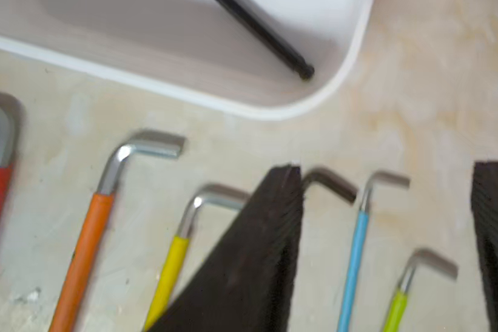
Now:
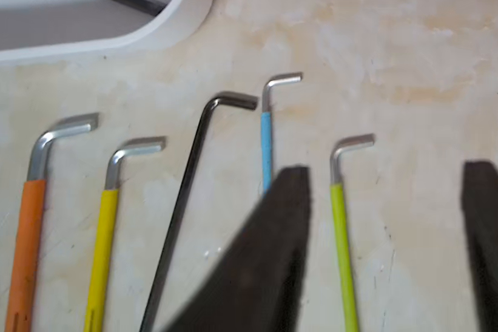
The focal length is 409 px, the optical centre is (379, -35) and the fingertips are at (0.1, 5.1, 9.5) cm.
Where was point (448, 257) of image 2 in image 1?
out of view
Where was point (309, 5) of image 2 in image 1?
[434, 102]
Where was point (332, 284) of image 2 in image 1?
out of view
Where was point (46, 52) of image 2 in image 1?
[163, 87]
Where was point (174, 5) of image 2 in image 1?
[330, 90]
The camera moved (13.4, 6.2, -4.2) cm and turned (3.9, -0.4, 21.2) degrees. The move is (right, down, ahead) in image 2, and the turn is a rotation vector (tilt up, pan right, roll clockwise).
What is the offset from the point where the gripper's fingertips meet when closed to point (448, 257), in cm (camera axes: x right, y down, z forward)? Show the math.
In image 1: out of view, so can't triangulate
Estimated depth ≈ 26.8 cm
Right of the camera ≈ 4.5 cm
Down from the camera ≈ 17.9 cm
From the fingertips = (right, down, depth) - fingertips = (4.5, 17.9, 26.8) - (0.1, 5.1, 9.5) = (4.4, 12.8, 17.3) cm
Would closing now pinch that exact spot? no
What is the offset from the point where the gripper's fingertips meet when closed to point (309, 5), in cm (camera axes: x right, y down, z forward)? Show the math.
In image 1: (434, 102)
Lens distortion: small
Without the rotation = (434, 102) rotated by (-3.9, 0.4, -21.2) degrees = (490, 103)
Disparity in x = 490 - 309 = 181 px
Pixels from centre = 490 - 379 = 111 px
Depth = (focal length × move right - pixels from centre × move ahead) / disparity = (409 × 13.4 - 111 × (-4.2)) / 181 = (5480.6 - (-466.2)) / 181 = 5946.8 / 181 = 32.9 cm
Right of the camera ≈ -5.7 cm
Down from the camera ≈ 3.0 cm
From the fingertips = (right, down, depth) - fingertips = (-5.7, 3.0, 32.9) - (0.1, 5.1, 9.5) = (-5.8, -2.1, 23.4) cm
Would closing now pinch that exact spot? no
